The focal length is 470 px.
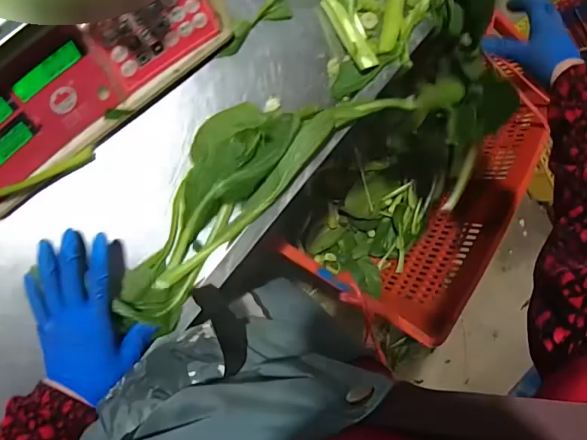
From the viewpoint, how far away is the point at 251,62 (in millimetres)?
453

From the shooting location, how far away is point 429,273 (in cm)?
83.4

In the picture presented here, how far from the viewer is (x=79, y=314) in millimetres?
386

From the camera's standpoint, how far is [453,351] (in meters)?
1.43

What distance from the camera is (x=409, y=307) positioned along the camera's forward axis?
80.0 centimetres

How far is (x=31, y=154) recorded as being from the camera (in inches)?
14.61

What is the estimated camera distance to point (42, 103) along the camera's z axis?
1.171 ft

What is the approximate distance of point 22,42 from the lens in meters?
0.31

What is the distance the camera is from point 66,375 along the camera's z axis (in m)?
0.38

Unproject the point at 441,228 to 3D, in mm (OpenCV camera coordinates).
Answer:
(288, 15, 877)

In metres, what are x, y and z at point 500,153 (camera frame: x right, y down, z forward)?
(0.405, -0.133, 0.842)

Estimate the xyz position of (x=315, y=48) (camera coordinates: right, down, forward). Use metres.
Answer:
(0.025, -0.184, 0.475)
